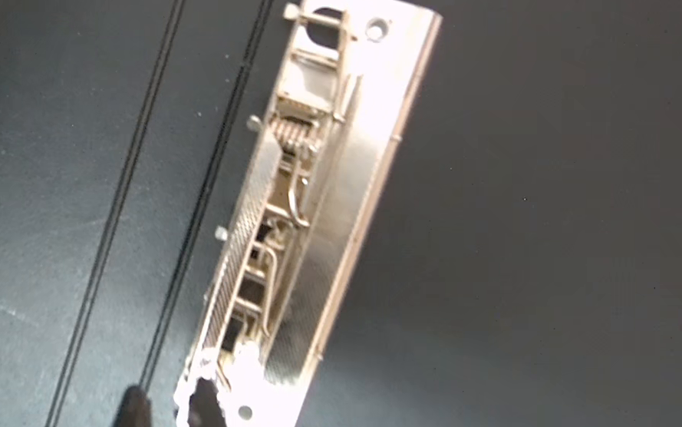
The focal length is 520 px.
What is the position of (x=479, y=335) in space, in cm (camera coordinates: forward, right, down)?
(13.4, 2.7, 2.3)

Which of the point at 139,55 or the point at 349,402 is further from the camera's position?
the point at 349,402

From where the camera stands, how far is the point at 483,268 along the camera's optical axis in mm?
131

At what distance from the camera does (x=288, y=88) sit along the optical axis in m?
0.118

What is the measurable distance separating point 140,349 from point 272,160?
2.25 inches

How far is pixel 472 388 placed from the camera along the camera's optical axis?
5.36 inches

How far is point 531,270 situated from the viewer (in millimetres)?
132

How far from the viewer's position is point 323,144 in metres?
0.117

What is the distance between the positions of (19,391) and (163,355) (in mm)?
41

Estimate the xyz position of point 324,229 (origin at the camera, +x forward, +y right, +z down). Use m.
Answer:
(0.120, -0.004, 0.003)

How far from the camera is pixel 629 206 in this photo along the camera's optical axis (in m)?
0.132

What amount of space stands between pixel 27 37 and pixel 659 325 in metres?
0.150

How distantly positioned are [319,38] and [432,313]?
62 millimetres

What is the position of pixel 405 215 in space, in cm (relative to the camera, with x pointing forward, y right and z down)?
(12.7, 1.3, 0.0)

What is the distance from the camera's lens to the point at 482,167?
12.7 centimetres

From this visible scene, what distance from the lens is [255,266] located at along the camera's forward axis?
0.120m

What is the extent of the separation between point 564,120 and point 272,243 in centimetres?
6.5

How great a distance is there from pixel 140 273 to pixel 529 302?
8.6 cm

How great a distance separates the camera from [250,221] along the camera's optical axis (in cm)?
11.2
